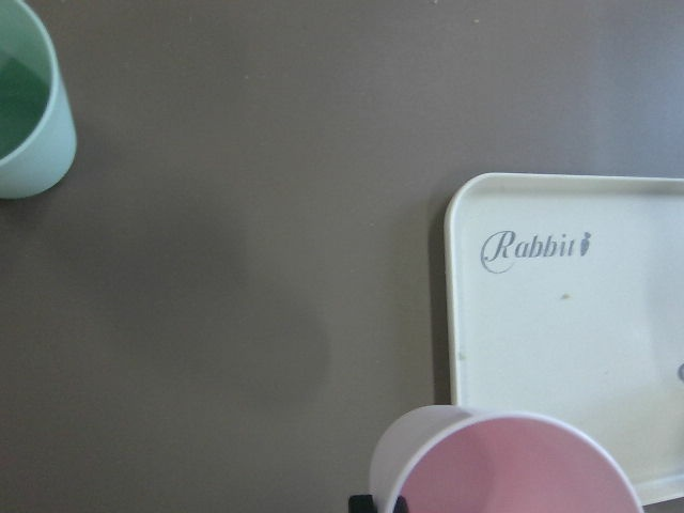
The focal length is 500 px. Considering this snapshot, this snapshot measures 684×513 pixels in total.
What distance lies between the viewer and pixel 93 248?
0.841ft

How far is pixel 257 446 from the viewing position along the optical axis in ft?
0.895

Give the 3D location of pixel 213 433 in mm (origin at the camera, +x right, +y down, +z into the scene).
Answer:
(-69, 93, 267)

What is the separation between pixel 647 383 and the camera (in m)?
0.352

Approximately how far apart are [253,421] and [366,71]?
8.61 inches

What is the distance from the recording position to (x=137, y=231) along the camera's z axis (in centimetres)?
26.3

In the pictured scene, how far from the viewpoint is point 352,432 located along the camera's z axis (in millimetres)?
288

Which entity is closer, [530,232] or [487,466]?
[487,466]

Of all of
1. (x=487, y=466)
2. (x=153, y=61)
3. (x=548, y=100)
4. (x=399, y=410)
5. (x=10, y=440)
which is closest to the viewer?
(x=487, y=466)

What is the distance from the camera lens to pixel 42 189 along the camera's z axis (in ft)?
0.799

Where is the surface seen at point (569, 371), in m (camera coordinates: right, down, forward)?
(0.152, 0.075, 0.333)

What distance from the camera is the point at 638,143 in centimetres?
36.9

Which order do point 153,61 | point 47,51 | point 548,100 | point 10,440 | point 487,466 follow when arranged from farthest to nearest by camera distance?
point 548,100, point 153,61, point 10,440, point 487,466, point 47,51

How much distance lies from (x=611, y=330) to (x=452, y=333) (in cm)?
12.5

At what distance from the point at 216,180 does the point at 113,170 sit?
0.053 meters

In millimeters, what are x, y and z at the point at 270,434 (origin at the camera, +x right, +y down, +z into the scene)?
(-40, 97, 275)

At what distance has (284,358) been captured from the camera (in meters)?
0.281

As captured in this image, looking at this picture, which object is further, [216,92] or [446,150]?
[446,150]

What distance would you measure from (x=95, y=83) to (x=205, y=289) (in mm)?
123

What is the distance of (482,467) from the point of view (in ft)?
0.702

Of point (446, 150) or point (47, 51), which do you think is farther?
point (446, 150)

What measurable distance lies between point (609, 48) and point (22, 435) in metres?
0.448

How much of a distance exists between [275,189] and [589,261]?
0.222 meters
